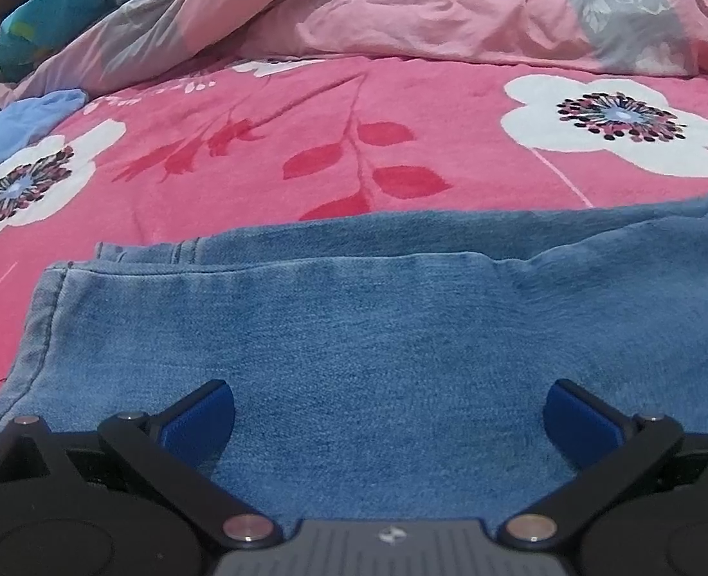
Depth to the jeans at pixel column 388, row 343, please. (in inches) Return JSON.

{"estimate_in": 6.4}

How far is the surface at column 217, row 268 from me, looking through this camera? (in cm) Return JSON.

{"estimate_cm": 18.4}

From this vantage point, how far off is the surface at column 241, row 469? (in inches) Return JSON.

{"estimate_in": 5.3}

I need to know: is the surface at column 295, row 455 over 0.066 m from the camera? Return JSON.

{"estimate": true}

